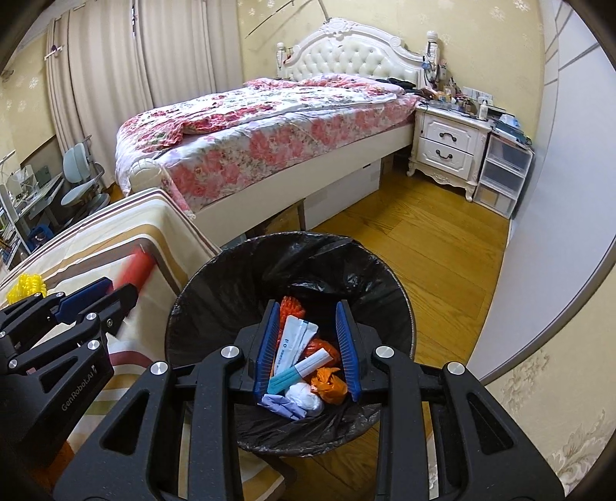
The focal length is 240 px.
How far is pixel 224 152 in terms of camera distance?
2.087 ft

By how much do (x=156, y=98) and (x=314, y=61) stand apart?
180.4cm

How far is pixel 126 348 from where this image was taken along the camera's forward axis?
0.444 ft

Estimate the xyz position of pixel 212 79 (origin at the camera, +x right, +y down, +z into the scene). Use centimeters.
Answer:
(-119.6, -210.3, 222.9)

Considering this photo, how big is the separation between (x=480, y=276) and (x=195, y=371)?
119.1cm

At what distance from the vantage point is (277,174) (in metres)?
0.830

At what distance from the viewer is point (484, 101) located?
1091 mm

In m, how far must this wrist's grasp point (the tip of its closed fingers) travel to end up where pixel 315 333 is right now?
0.180

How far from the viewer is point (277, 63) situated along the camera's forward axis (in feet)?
7.303

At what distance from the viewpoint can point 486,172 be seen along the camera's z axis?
119.3cm

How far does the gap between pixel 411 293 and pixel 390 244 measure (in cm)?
30.2

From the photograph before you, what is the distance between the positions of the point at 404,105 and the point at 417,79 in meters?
0.580

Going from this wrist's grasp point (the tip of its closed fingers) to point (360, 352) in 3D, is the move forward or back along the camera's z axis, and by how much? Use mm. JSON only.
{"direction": "back", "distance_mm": 49}

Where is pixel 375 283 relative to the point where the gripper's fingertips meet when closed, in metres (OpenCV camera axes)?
(0.077, 0.004, 0.142)

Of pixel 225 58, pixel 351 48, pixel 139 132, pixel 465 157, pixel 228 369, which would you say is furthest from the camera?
pixel 225 58

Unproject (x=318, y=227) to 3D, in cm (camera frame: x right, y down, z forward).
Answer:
(5.3, -11.3, 123.0)

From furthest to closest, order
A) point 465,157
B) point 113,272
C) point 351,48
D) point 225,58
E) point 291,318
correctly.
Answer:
point 225,58, point 351,48, point 465,157, point 291,318, point 113,272

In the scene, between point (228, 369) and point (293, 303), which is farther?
point (293, 303)

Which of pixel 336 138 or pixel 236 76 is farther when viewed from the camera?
pixel 236 76

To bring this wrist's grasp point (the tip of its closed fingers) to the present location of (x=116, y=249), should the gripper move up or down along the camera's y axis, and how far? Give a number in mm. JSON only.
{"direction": "up", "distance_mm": 36}

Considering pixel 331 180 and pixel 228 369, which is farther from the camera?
pixel 331 180

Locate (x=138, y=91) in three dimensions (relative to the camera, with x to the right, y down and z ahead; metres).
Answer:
(-1.879, -1.740, 1.662)

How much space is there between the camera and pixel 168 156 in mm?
542

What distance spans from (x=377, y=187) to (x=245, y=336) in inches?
59.77

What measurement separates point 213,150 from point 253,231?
1.335 feet

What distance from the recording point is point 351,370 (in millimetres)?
77

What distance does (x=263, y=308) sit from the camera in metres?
0.352
